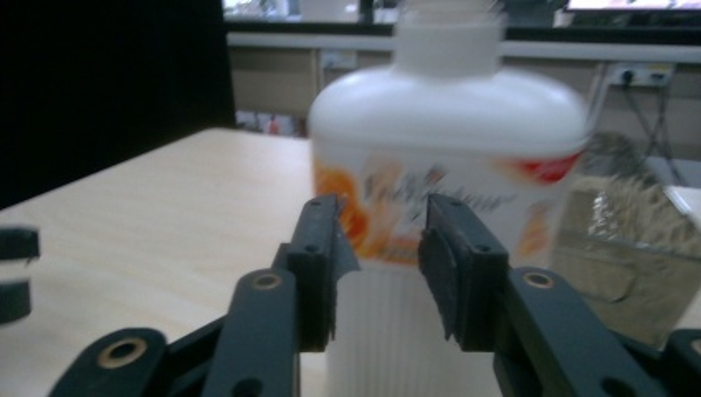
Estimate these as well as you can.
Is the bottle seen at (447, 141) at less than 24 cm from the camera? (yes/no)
Yes.

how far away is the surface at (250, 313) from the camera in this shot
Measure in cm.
6.1 cm.

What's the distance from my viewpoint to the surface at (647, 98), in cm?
130.4 cm.

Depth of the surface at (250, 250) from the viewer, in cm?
34.6 cm.

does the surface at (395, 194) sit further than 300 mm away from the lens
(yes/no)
No.

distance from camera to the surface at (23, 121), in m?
0.979 m.

